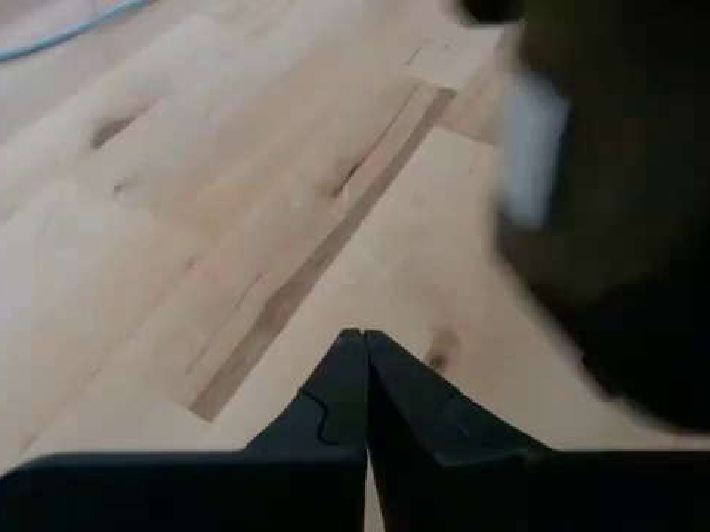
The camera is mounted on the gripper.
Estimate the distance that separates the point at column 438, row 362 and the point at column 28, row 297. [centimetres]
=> It's about 15.1 cm.
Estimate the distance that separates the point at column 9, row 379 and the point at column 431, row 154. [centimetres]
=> It's about 18.8 cm.
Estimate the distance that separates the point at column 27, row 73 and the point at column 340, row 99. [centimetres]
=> It's about 18.2 cm.
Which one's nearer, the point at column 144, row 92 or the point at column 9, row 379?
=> Pretty sure it's the point at column 9, row 379.
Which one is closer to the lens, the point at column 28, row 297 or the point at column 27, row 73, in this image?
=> Looks like the point at column 28, row 297.
